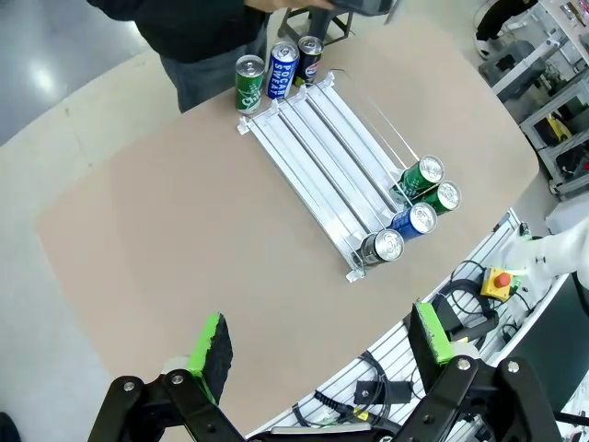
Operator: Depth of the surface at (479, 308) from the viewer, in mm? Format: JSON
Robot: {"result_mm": 820}
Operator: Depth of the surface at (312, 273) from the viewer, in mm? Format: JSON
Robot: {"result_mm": 619}
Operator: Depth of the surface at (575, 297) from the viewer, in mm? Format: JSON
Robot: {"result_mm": 780}
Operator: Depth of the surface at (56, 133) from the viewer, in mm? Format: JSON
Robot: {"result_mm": 1431}
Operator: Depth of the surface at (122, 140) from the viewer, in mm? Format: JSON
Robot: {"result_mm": 1498}
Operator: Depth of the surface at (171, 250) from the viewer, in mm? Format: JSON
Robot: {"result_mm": 584}
